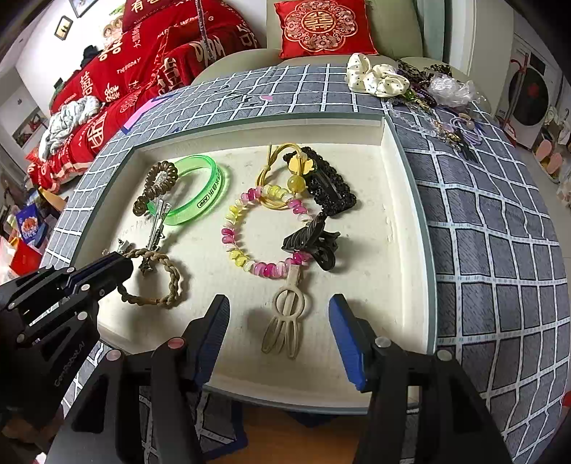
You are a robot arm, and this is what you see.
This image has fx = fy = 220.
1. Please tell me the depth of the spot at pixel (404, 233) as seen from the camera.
approx. 132 millimetres
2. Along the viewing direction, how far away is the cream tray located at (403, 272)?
approx. 127 millimetres
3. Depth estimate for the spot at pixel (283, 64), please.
approx. 690 millimetres
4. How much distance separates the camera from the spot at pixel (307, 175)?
approx. 160 millimetres
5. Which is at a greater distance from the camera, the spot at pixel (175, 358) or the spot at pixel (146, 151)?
the spot at pixel (146, 151)
